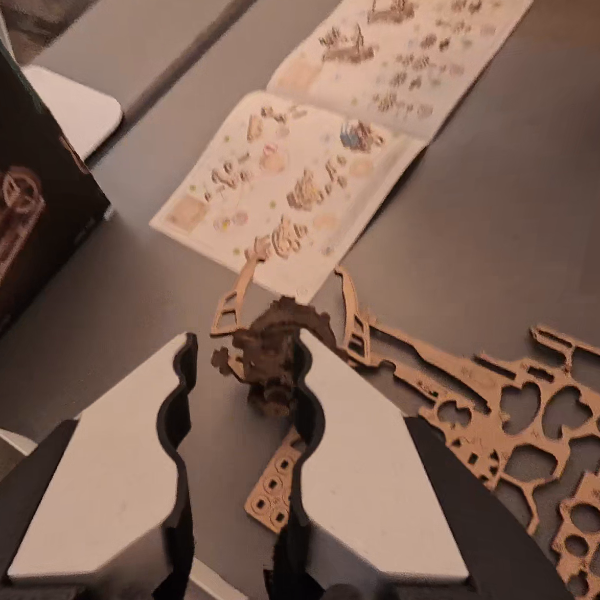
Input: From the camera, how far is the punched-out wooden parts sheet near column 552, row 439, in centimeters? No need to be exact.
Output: Roughly 21 centimetres.
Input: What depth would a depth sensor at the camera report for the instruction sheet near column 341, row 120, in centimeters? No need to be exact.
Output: Roughly 33 centimetres.
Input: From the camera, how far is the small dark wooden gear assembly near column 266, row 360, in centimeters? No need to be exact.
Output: Roughly 19 centimetres.
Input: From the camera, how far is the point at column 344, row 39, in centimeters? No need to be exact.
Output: Roughly 39 centimetres.
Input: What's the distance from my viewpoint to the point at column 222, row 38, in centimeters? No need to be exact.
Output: Roughly 42 centimetres.
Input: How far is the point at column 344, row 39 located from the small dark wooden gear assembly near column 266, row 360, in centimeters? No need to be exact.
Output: Roughly 31 centimetres.
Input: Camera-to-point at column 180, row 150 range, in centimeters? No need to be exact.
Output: Roughly 35 centimetres.
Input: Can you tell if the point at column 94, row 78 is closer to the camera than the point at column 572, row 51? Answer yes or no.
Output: No.
